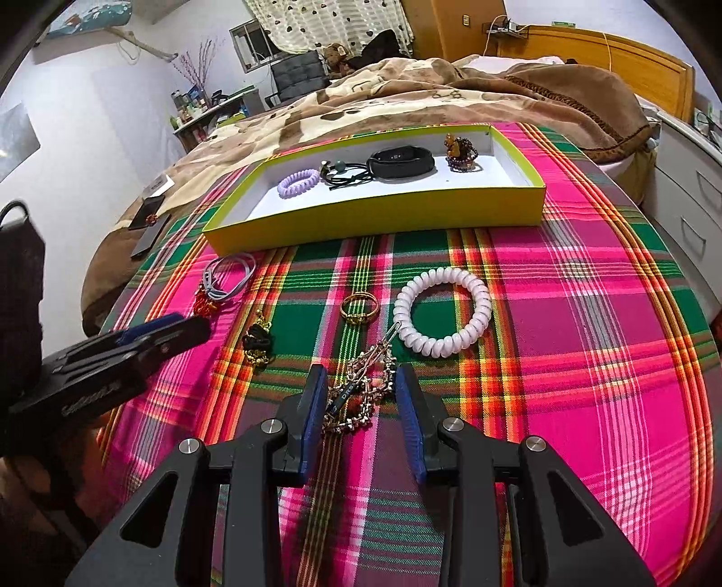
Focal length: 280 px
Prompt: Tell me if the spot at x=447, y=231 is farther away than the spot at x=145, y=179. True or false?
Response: False

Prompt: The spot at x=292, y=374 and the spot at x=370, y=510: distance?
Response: 8.1 centimeters

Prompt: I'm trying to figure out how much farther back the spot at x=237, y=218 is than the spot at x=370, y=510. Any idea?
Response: 17.0 centimeters

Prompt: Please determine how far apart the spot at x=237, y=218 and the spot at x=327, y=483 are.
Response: 25.7 centimeters

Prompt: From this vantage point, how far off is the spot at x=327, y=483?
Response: 10.3 centimeters

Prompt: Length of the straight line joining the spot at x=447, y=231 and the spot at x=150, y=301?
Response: 29.3 centimeters

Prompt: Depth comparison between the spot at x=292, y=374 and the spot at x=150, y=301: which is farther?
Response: The spot at x=150, y=301

